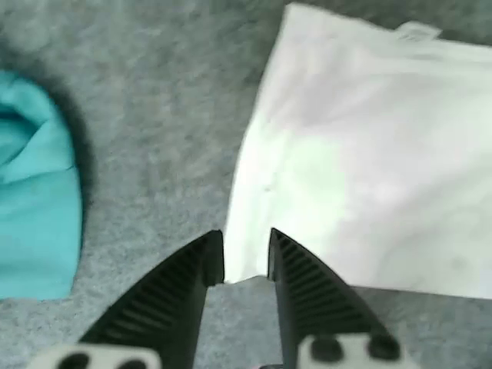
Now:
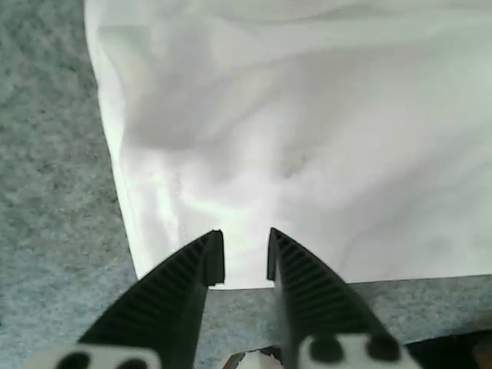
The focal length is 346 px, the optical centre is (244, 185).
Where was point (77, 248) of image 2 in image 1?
[176, 215]
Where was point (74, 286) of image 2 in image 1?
[156, 255]
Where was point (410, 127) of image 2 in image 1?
[449, 151]
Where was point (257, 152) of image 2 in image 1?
[340, 152]
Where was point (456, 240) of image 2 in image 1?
[471, 261]
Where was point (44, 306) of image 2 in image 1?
[119, 273]
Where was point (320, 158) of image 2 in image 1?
[383, 166]
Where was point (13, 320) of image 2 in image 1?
[85, 285]
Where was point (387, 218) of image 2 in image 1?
[422, 230]
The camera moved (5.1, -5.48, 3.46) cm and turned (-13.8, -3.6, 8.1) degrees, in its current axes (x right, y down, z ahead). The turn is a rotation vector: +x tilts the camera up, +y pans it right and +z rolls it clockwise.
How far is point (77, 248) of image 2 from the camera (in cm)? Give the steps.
In image 1: (176, 215)
Lens distortion: small
With the camera's turn undone = (176, 215) rotated by (13.8, 3.6, -8.1) degrees = (197, 139)
Parallax in x = 197 − 77 = 120 px
Pixels from centre = 197 − 244 = -47 px
Depth = (focal length × move right − pixels from centre × move ahead) / parallax = (346 × 5.1 − (-47) × 3.46) / 120 = (1764.6 − (-162.62)) / 120 = 1927.22 / 120 = 16.1 cm
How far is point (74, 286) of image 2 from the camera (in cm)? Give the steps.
In image 1: (156, 255)
Lens distortion: small
With the camera's turn undone = (156, 255) rotated by (13.8, 3.6, -8.1) degrees = (185, 180)
Parallax in x = 185 − 74 = 111 px
Pixels from centre = 185 − 244 = -59 px
Depth = (focal length × move right − pixels from centre × move ahead) / parallax = (346 × 5.1 − (-59) × 3.46) / 111 = (1764.6 − (-204.14)) / 111 = 1968.74 / 111 = 17.7 cm
